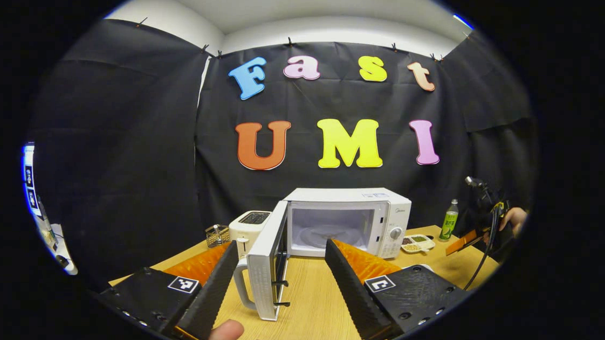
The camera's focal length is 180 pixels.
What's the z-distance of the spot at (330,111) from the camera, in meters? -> 0.877 meters.
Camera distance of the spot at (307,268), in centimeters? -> 45.8 centimeters.
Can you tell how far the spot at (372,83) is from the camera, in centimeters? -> 84.8 centimeters.
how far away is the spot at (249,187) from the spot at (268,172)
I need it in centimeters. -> 14.2 centimeters.
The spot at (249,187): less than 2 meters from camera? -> Yes.
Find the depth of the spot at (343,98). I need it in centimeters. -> 87.0 centimeters.
